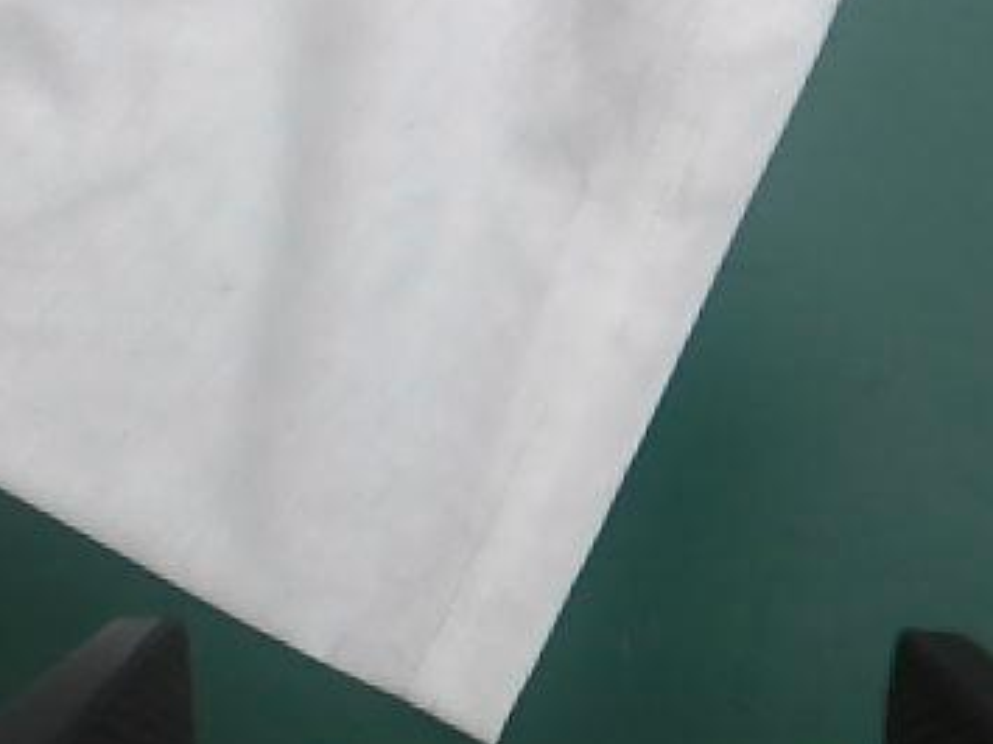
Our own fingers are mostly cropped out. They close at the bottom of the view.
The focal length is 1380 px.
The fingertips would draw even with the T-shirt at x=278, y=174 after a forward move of 6 in.
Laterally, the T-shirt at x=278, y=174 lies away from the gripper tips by 2 in left.
